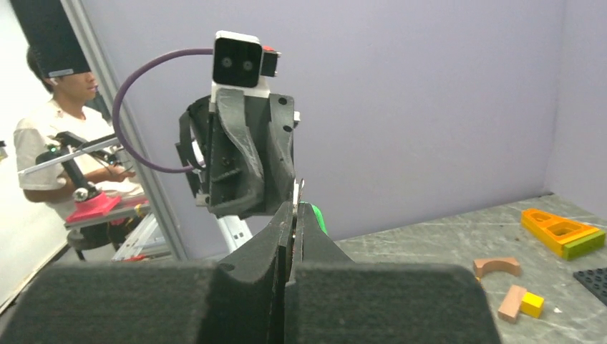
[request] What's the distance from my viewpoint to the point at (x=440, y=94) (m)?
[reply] 0.743
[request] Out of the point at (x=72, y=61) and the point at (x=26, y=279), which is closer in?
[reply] point at (x=72, y=61)
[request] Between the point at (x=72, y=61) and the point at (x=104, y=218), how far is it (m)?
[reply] 0.681
